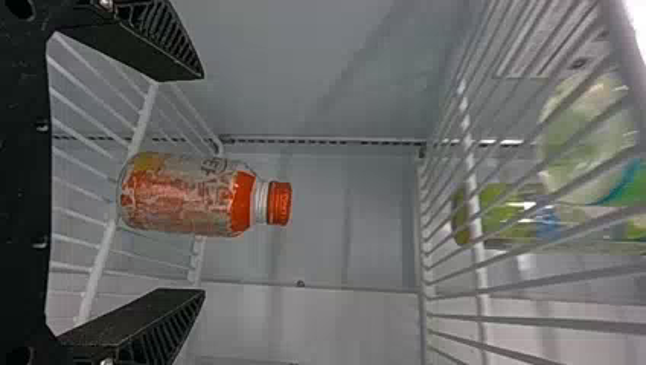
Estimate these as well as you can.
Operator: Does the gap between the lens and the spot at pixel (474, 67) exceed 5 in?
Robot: Yes
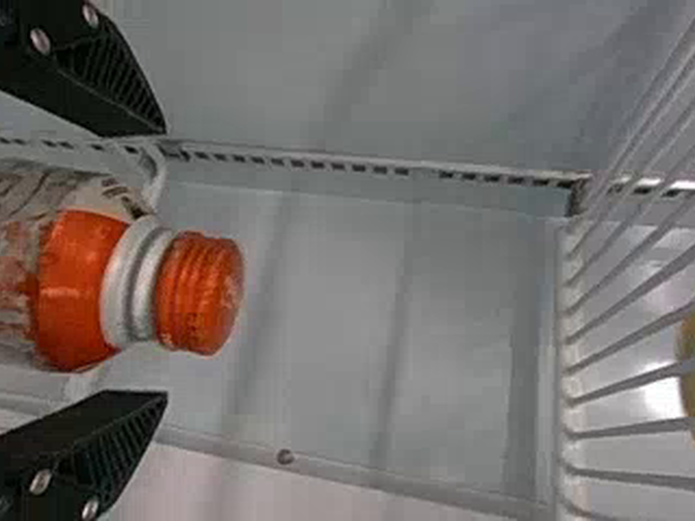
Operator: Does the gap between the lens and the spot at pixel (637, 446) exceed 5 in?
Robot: Yes
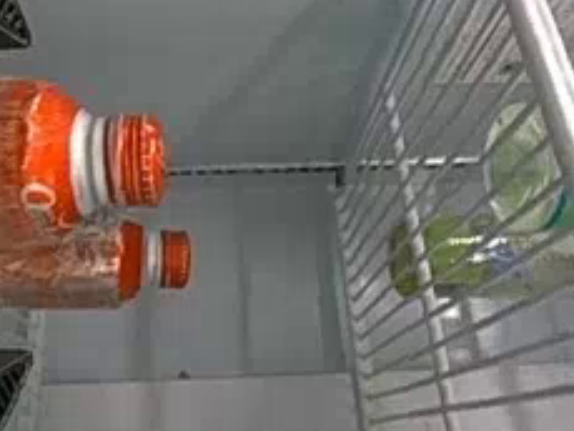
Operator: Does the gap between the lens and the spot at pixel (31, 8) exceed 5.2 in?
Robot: Yes
